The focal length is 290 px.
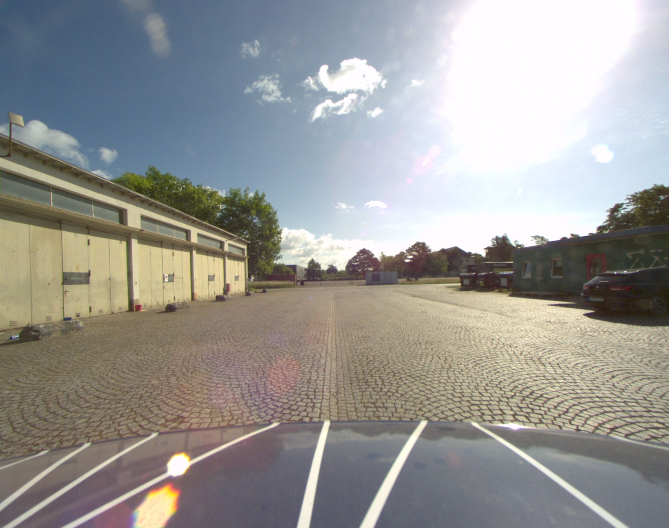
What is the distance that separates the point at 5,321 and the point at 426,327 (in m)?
12.6

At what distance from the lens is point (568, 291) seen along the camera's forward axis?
53.7ft

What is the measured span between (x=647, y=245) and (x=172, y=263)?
76.9 feet

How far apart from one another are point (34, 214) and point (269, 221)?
2655 cm

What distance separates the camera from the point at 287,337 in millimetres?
7968

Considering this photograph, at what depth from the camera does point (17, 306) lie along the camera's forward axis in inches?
334

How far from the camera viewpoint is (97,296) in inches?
448

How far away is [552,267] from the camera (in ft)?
58.1

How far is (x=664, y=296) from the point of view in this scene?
8.65m

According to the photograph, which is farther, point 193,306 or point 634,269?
point 193,306

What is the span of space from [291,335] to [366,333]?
2205 mm

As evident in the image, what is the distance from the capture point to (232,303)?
60.4 feet

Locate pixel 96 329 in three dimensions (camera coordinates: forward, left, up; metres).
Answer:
(9.46, 8.13, -2.23)

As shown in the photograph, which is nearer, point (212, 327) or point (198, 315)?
point (212, 327)

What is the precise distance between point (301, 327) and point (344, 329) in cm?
145

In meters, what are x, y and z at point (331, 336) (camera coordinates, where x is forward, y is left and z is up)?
(8.29, 0.09, -2.14)

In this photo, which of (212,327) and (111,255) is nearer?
(212,327)

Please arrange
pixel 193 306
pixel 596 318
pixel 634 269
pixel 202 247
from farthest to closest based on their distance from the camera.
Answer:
1. pixel 202 247
2. pixel 193 306
3. pixel 634 269
4. pixel 596 318

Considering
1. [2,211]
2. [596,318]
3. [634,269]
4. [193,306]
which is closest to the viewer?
[2,211]

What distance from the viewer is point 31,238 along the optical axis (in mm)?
9045

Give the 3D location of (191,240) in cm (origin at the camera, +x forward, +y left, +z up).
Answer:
(1913, 968, 156)

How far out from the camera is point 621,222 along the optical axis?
108 ft

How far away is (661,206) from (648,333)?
34506 mm
